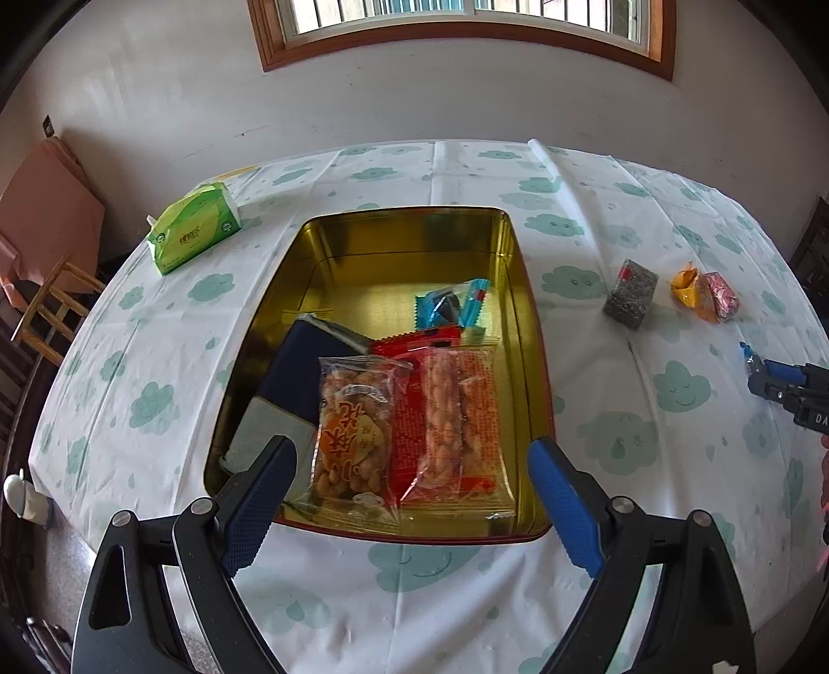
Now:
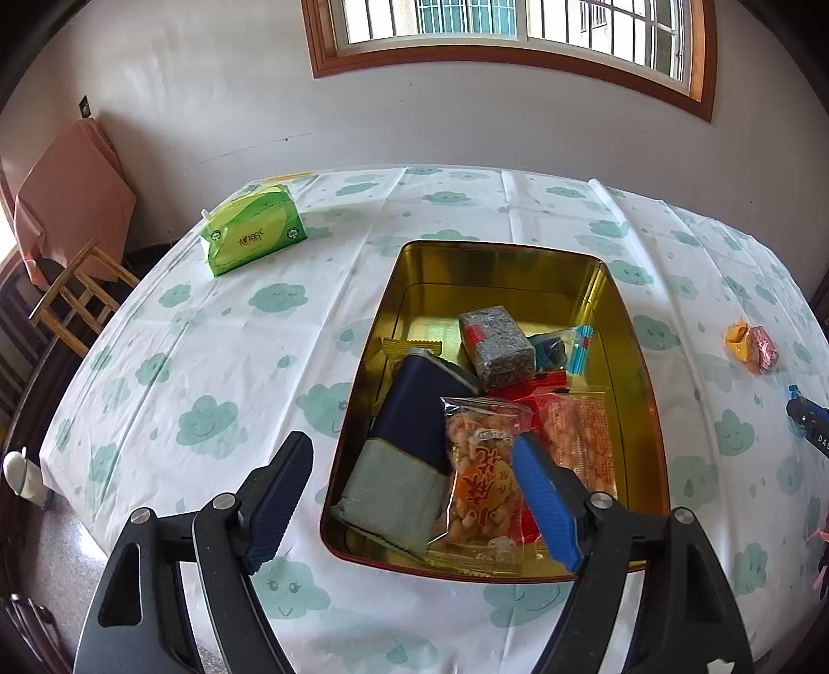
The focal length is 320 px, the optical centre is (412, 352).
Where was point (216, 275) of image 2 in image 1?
[164, 274]
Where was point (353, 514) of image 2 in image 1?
[232, 464]
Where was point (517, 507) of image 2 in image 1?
[382, 463]
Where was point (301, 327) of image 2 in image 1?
[226, 310]
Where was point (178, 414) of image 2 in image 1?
[131, 401]
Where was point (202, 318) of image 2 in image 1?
[152, 314]
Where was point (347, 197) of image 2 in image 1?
[282, 185]
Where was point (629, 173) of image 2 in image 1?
[588, 136]
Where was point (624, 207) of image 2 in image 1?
[561, 163]
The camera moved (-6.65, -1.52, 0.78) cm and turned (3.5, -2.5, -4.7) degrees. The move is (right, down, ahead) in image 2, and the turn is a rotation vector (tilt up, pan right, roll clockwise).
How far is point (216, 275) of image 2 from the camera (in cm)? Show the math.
Match in image 1: (164, 274)
Lens distortion: too large to triangulate
Depth: about 34.5 cm
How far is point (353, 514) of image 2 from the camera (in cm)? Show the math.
Match in image 1: (232, 464)
Lens distortion: too large to triangulate
Depth: about 13.7 cm
